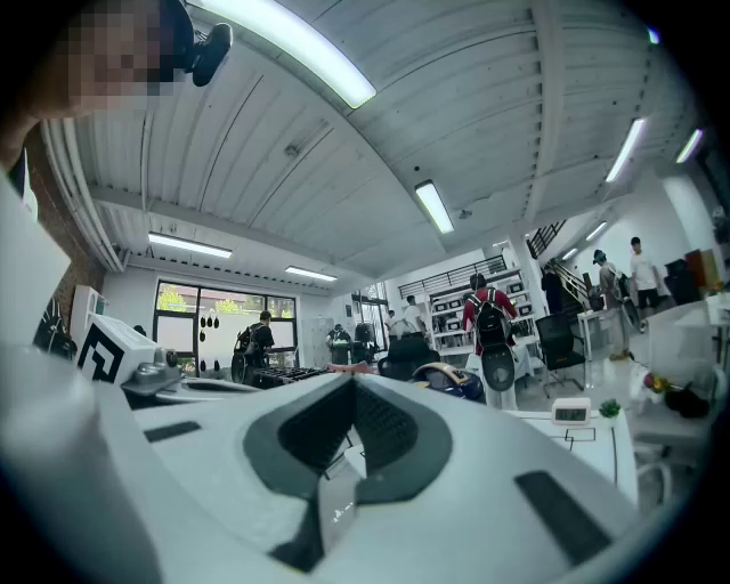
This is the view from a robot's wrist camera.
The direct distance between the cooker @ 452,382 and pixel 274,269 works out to four hundred eight centimetres.
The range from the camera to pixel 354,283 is four hundred ninety-five centimetres.
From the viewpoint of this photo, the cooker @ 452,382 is thirty-nine centimetres away.
